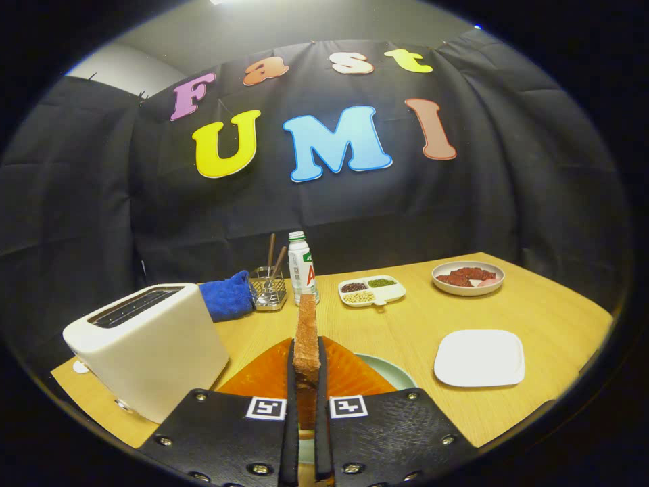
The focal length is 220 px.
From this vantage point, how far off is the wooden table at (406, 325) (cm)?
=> 37.9
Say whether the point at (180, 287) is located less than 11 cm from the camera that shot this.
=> no
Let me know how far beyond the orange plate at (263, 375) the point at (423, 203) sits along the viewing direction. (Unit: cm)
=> 62.7
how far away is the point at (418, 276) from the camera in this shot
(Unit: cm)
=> 64.1
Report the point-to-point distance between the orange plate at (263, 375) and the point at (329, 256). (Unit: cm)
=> 68.4
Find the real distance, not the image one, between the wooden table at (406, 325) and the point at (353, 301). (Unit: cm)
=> 15.9
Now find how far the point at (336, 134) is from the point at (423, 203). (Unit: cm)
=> 41.3
